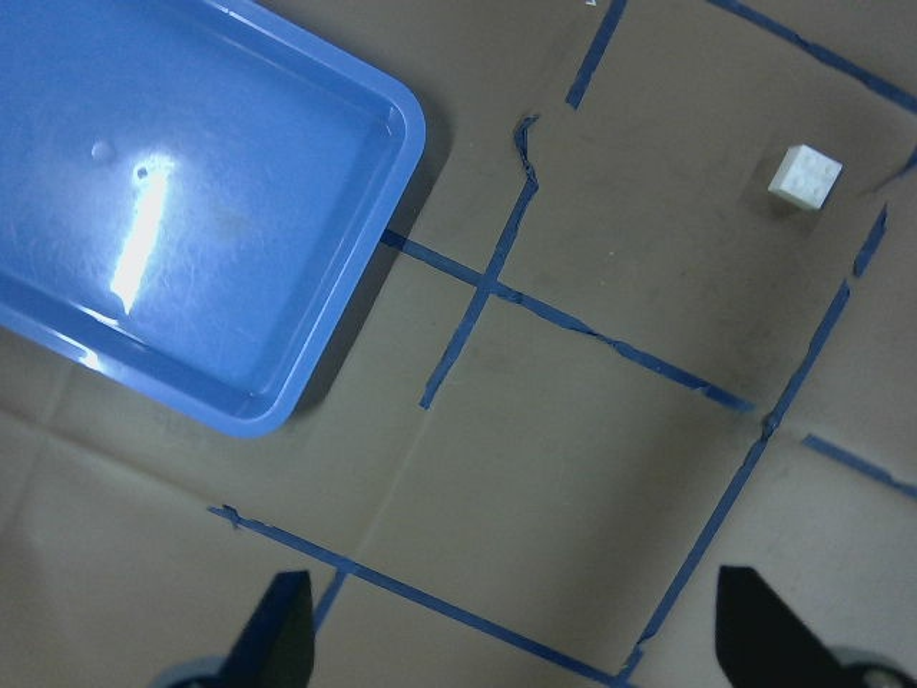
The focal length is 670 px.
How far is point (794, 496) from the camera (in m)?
0.507
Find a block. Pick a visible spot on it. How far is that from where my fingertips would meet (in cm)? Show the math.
Where the fingertips would meet: pixel (510, 584), depth ≈ 16.0 cm
Block: pixel (807, 175), depth ≈ 44.9 cm
Forward = object depth - fingertip depth = 44.9 - 16.0 = 28.9 cm
Right of the fingertips ≈ 22.1 cm
Down from the fingertips ≈ -17.1 cm
Straight-line distance = √(forward² + right² + down²) = √(28.9² + 22.1² + (-17.1)²) = 40.2 cm
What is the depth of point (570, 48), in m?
0.452
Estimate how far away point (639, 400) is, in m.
0.493
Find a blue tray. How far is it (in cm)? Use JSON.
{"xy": [208, 165], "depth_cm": 46.1}
